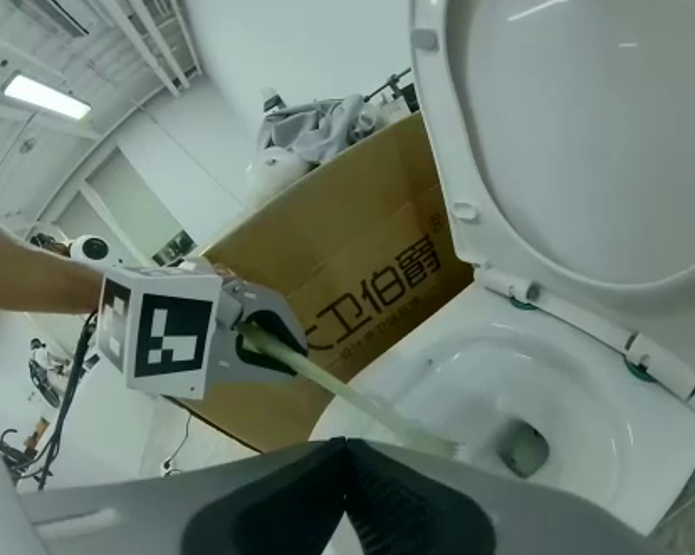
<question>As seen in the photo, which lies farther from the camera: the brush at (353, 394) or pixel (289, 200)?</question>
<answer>Pixel (289, 200) sits farther back.</answer>
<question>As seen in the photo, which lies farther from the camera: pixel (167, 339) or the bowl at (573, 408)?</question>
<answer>The bowl at (573, 408) sits farther back.</answer>
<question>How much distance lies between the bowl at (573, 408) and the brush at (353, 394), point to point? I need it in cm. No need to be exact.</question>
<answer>I get 28 cm.</answer>
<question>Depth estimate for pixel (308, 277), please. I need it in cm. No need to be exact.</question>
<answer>Looks like 40 cm.</answer>
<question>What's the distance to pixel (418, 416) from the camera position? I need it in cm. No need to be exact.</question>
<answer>It's about 35 cm away.</answer>
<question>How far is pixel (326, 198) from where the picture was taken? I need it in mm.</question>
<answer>Estimated at 365 mm.</answer>
